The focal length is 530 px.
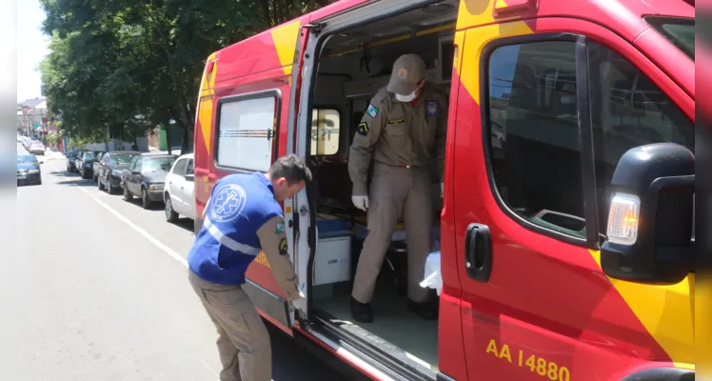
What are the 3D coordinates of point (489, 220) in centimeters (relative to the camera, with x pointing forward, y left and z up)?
(230, -58, -13)

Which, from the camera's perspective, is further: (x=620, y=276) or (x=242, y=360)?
(x=242, y=360)

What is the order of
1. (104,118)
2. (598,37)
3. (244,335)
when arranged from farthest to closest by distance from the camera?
1. (104,118)
2. (244,335)
3. (598,37)

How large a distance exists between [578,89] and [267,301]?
9.59 ft

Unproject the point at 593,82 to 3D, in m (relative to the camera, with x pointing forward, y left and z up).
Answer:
(1.96, -0.87, 0.40)

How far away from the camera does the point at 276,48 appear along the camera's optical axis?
4.10 metres

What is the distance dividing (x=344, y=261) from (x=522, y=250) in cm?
235

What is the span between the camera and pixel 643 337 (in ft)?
5.82

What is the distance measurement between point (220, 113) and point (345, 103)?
2017 mm

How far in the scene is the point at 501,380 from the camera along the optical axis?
7.41ft

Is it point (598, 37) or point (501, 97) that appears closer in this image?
point (598, 37)

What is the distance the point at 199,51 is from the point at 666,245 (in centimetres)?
1442

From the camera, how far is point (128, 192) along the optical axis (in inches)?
665

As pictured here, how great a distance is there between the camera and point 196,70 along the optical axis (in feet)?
51.6

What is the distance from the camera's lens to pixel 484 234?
91.1 inches

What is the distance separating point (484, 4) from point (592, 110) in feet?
2.37

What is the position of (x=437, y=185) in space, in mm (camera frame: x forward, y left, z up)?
(4648, -708, 46)

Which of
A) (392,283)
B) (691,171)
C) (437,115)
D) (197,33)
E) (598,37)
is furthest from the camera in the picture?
(197,33)

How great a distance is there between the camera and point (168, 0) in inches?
550

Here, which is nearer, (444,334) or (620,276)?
(620,276)

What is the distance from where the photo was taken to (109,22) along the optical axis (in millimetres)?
20906

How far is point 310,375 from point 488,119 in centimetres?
278

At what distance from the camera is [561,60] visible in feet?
6.83
